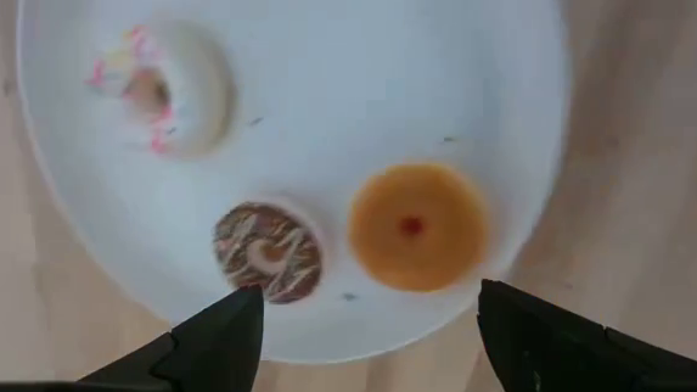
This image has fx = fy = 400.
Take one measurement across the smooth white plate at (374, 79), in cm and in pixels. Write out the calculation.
Physical span ≈ 19.9 cm
Opposite edges: (49, 181), (552, 181)
Span in the image = 552 − 49 = 503 px
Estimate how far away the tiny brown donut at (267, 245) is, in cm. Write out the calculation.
Physical span ≈ 4.7 cm
Opposite edges: (216, 229), (320, 274)
Span in the image = √((320 − 216)² + (274 − 229)²) = 113 px
Depth = focal length × physical span ÷ span in the image = 400 × 4.7 ÷ 113 = 16.6 cm
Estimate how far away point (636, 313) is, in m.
0.158
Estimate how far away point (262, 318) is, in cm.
10.5
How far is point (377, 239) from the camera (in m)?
0.144
